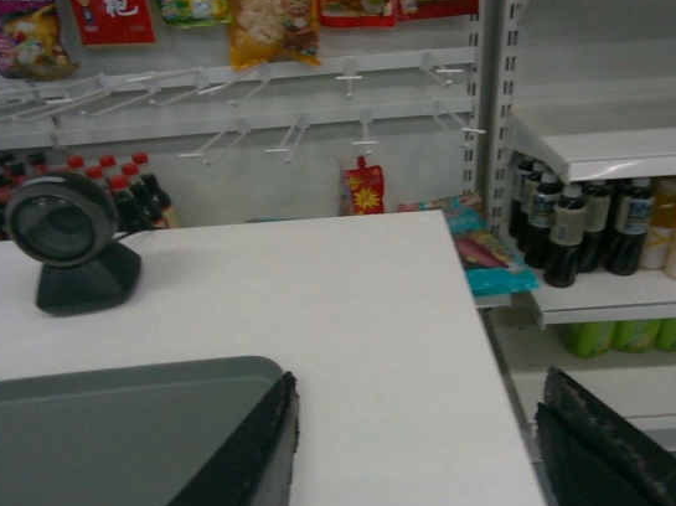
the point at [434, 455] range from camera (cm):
33.6
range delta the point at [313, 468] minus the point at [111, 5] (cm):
-62.9
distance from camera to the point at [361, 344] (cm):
44.4
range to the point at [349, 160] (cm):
116.3
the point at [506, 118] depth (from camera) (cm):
111.0
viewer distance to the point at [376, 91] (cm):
108.2
